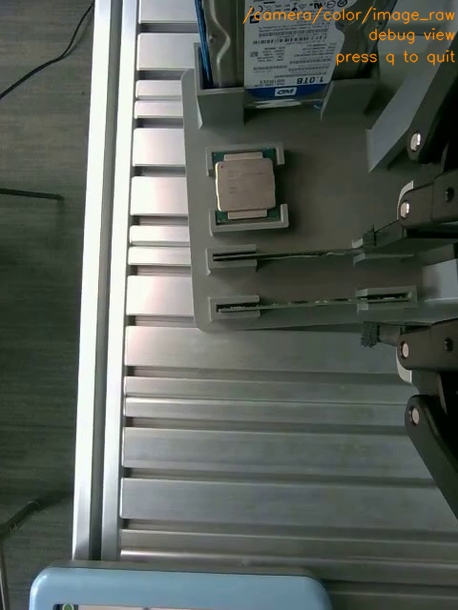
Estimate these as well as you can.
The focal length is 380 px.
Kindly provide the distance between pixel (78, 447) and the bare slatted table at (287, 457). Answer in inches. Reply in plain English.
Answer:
It's about 6.4 inches.
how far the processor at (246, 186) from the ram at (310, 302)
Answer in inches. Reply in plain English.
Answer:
They're about 3.8 inches apart.
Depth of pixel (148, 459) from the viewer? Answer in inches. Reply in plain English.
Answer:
I'd estimate 11.4 inches.
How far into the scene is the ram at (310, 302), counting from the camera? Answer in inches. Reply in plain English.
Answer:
10.5 inches, roughly.
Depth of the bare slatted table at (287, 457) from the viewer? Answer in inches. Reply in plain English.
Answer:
Looks like 11.3 inches.
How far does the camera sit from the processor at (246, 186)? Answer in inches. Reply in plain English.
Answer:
About 10.8 inches from the camera.
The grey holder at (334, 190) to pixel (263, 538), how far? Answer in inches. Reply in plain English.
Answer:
I'd say 10.8 inches.
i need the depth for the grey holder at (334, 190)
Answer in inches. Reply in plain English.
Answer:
11.3 inches from the camera.
